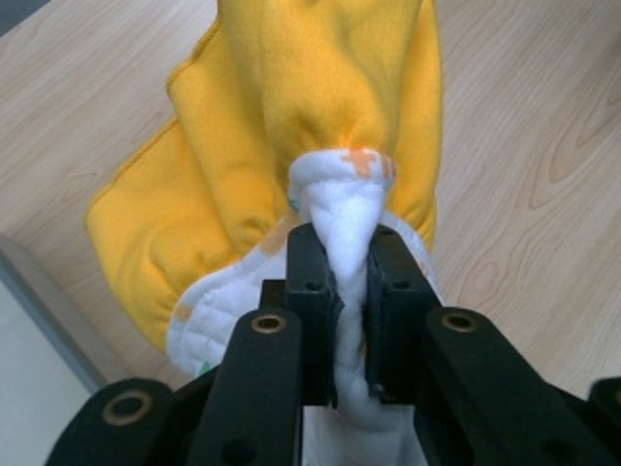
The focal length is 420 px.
i need the depth for point (63,84)
Use centimeters.
36.0
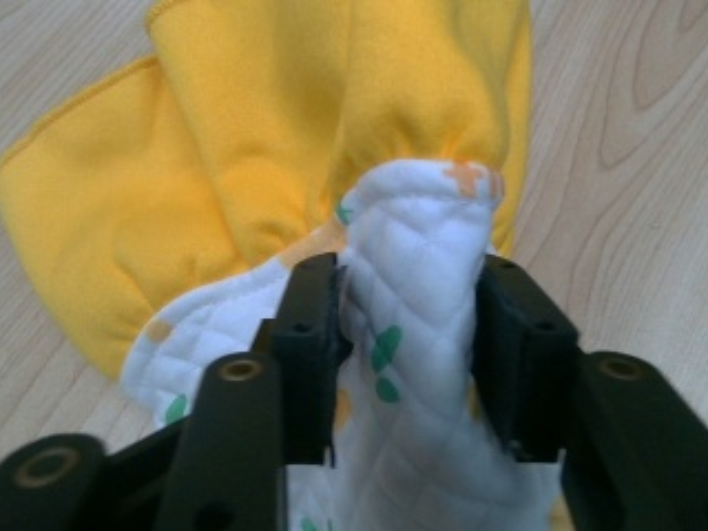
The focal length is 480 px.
i need the depth for the yellow cloth at (251,122)
Use centimeters.
14.3
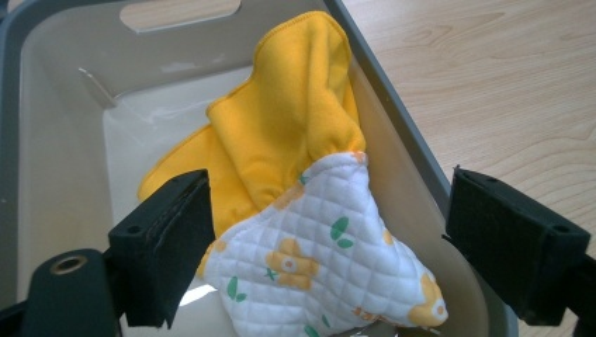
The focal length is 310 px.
i need the depth for point (442,20)
Use centimeters.
32.3
